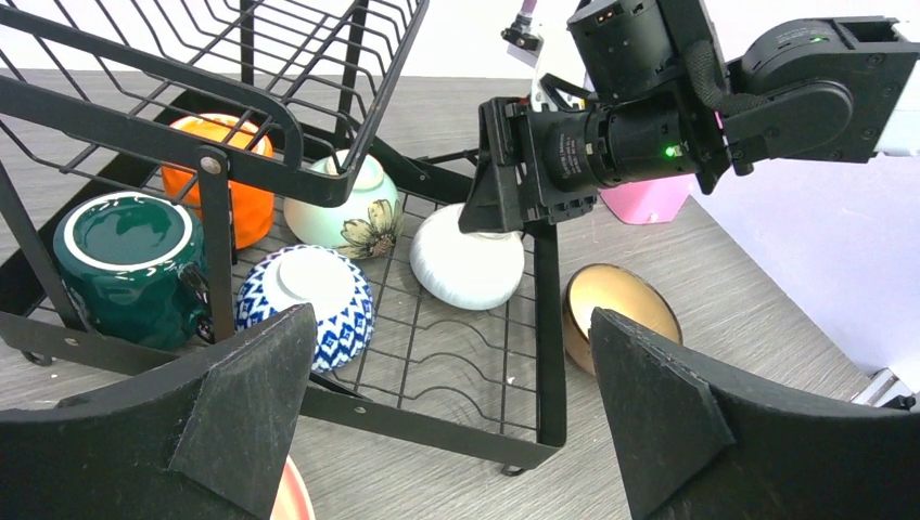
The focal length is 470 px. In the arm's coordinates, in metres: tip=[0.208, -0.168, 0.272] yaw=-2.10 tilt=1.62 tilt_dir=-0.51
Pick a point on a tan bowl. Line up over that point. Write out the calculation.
Tan bowl: at (604, 287)
Where the gripper would land: below the picture
Gap right in the picture ≈ 0.234 m
Gap up in the picture ≈ 0.232 m
Picture right, in the arm's axes = (cos(yaw), sin(yaw)) = (cos(-2.10), sin(-2.10)) = (-0.505, -0.863)
Picture up, in the arm's axes = (-sin(yaw), cos(yaw)) = (0.863, -0.505)
Move = gap right * picture right + gap up * picture up = 0.234 * (-0.505, -0.863) + 0.232 * (0.863, -0.505) = (0.082, -0.319) m
Goal = tip + move = (0.208, -0.168) + (0.082, -0.319) = (0.290, -0.487) m
Length of the move = sqrt(0.082^2 + (-0.319)^2) = 0.329 m
Lined up to begin with (within 0.02 m)? 0.329 >= 0.02, so no
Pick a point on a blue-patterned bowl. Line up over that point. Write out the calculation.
Blue-patterned bowl: at (305, 275)
Where the gripper would land: below the picture
Gap right in the picture ≈ -0.062 m
Gap up in the picture ≈ 0.146 m
Picture right, in the arm's axes = (cos(yaw), sin(yaw)) = (cos(-2.10), sin(-2.10)) = (-0.505, -0.863)
Picture up, in the arm's axes = (-sin(yaw), cos(yaw)) = (0.863, -0.505)
Move = gap right * picture right + gap up * picture up = -0.062 * (-0.505, -0.863) + 0.146 * (0.863, -0.505) = (0.157, -0.020) m
Goal = tip + move = (0.208, -0.168) + (0.157, -0.020) = (0.365, -0.188) m
Length of the move = sqrt(0.157^2 + (-0.020)^2) = 0.158 m
Lined up to begin with (within 0.02 m)? 0.158 >= 0.02, so no
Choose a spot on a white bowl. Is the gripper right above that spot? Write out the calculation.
White bowl: at (468, 265)
Where the gripper would land: below the picture
Gap right in the picture ≈ 0.072 m
Gap up in the picture ≈ 0.201 m
Picture right, in the arm's axes = (cos(yaw), sin(yaw)) = (cos(-2.10), sin(-2.10)) = (-0.505, -0.863)
Picture up, in the arm's axes = (-sin(yaw), cos(yaw)) = (0.863, -0.505)
Move = gap right * picture right + gap up * picture up = 0.072 * (-0.505, -0.863) + 0.201 * (0.863, -0.505) = (0.137, -0.164) m
Goal = tip + move = (0.208, -0.168) + (0.137, -0.164) = (0.345, -0.332) m
Length of the move = sqrt(0.137^2 + (-0.164)^2) = 0.214 m
Lined up (within 0.02 m)? 0.214 >= 0.02, so no
